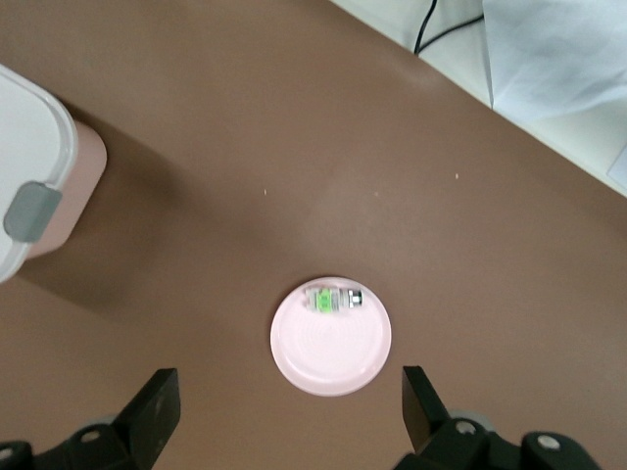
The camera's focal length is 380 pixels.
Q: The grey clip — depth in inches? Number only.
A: 15.6
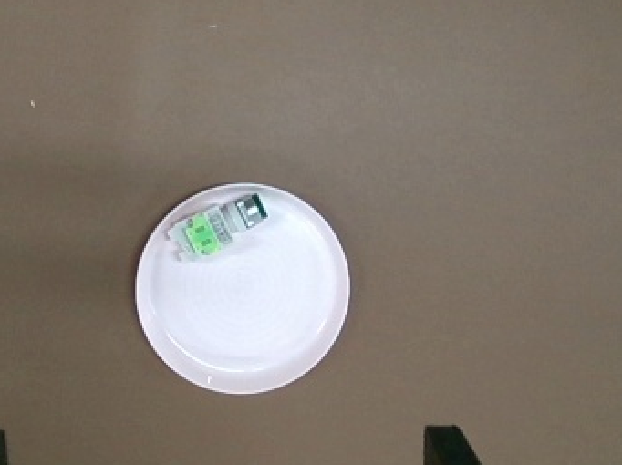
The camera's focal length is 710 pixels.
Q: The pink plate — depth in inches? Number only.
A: 24.7
